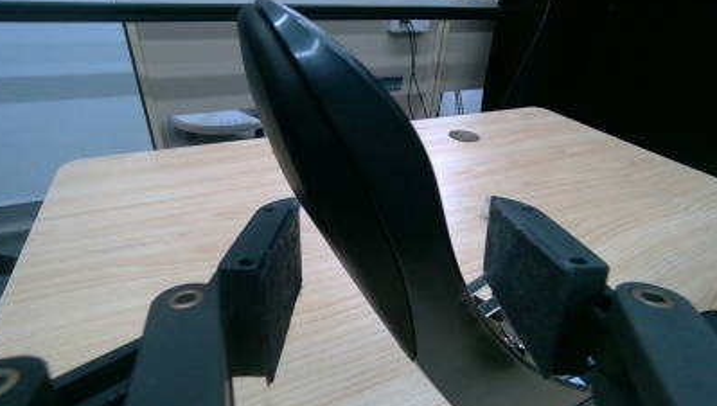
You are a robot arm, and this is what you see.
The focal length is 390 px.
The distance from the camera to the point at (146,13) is 0.94 m.
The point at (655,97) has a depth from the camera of 1.25 m.
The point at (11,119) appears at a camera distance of 1.16 m.
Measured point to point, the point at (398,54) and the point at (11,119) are 1.34 m apart.
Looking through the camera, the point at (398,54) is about 1.61 m away.
